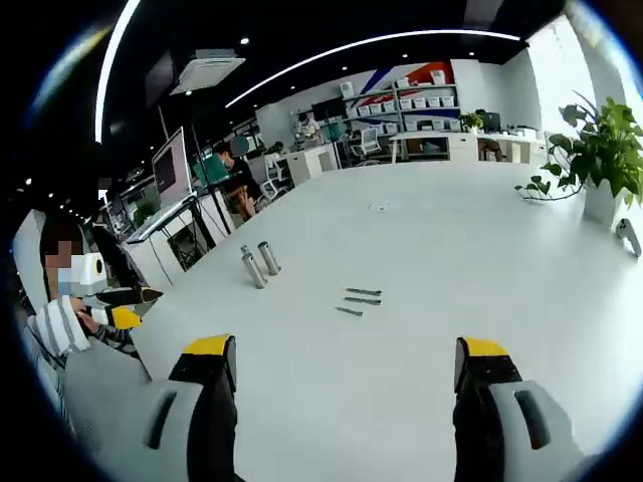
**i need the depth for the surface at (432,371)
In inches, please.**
Looks like 6.1 inches.

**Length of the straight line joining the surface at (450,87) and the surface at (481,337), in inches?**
~134.0 inches

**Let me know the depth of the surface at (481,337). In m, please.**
About 0.159 meters from the camera.

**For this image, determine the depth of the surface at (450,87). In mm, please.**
About 2084 millimeters from the camera.

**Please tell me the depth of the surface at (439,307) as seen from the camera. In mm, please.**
It's about 207 millimeters away.

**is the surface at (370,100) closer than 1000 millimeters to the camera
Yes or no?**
no

